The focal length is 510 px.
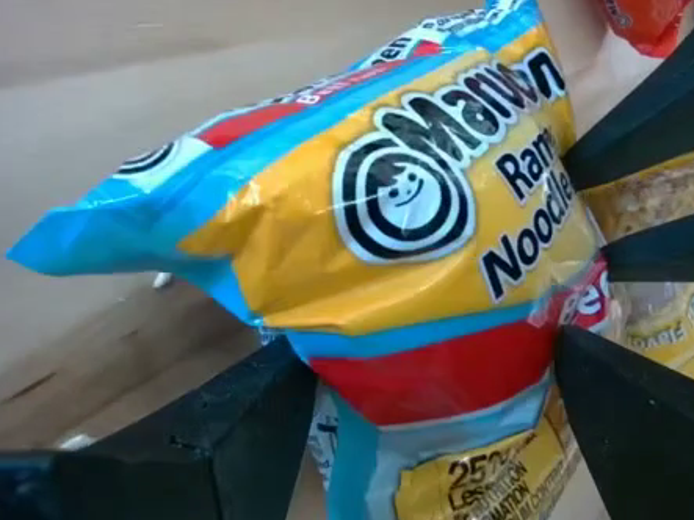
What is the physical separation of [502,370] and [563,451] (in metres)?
0.034

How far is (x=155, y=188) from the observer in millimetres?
72

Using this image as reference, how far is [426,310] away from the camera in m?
0.082

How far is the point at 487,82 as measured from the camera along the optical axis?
0.101m

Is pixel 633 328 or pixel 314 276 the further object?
pixel 633 328

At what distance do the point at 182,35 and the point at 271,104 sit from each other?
0.096ft

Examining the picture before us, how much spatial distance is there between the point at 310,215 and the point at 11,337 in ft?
0.170

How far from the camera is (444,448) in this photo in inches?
3.59

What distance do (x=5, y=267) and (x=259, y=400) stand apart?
0.150ft

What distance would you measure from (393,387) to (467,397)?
0.015 m

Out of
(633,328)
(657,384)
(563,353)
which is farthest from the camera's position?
(633,328)

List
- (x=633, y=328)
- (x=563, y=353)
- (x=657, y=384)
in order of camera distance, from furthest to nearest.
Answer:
(x=633, y=328) → (x=563, y=353) → (x=657, y=384)

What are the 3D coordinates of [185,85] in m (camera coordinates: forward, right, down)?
(0.101, -0.031, -0.034)

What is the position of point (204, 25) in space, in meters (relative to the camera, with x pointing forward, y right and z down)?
(0.103, -0.028, -0.047)

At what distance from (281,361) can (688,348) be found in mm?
157

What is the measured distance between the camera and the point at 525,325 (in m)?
0.093

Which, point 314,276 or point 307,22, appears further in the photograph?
point 307,22

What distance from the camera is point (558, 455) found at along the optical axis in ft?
0.349

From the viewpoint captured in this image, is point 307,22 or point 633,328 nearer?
point 307,22

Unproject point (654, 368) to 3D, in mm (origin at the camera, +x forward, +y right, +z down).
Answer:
(78, 50, 18)

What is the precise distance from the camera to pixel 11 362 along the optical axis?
0.276 feet

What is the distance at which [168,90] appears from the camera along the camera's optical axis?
99 millimetres

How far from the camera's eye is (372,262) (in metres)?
0.079
